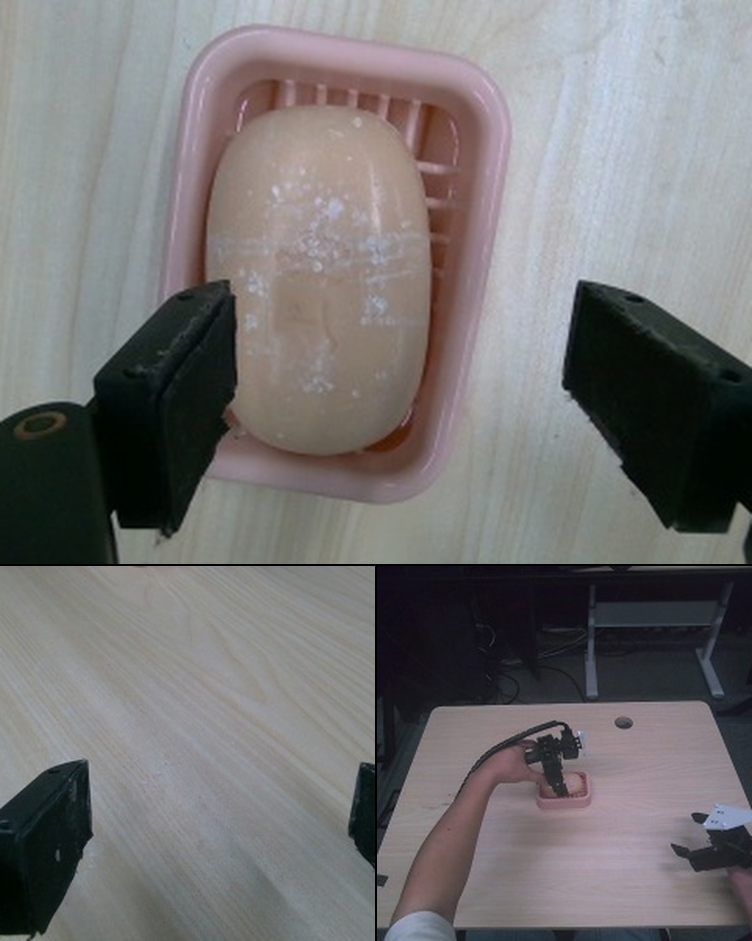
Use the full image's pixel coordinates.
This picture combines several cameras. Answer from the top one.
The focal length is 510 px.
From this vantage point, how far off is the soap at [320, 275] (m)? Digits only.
0.119
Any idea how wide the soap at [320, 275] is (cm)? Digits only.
5.5
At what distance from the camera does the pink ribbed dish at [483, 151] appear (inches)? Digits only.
5.0
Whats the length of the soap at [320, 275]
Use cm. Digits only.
8.6
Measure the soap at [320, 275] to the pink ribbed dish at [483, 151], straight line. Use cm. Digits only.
5.1
